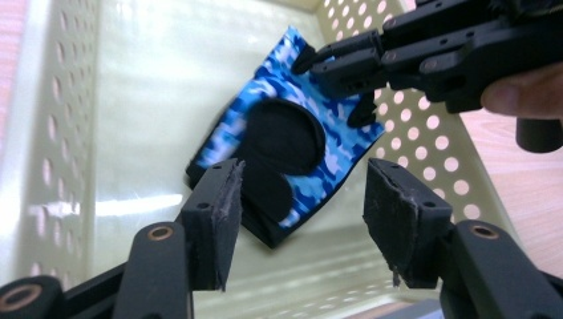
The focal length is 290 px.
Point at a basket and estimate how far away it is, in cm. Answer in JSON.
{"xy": [136, 67], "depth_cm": 18.8}
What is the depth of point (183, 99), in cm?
19.4
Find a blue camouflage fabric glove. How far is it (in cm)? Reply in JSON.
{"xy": [302, 134], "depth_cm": 17.2}
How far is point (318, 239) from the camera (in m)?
0.20
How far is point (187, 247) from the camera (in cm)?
6.8
